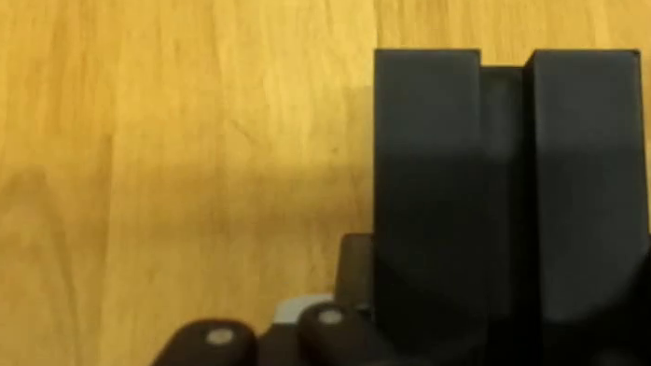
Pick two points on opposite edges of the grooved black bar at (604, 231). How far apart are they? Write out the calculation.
True span ≈ 2.4 cm
Edges: (538, 235), (647, 229)
Span in pixels = √((647 − 538)² + (235 − 229)²) = 109 px
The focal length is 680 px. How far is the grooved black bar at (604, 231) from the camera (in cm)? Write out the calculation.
Distance from the camera = focal length × true span / span in pixels = 680 × 2.4 / 109 = 15.0 cm
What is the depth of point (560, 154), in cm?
14.9
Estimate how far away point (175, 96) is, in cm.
20.1
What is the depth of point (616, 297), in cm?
14.5
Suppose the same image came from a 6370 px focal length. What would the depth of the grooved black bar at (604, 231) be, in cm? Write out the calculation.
Distance from the camera = focal length × true span / span in pixels = 6370 × 2.4 / 109 = 140.3 cm
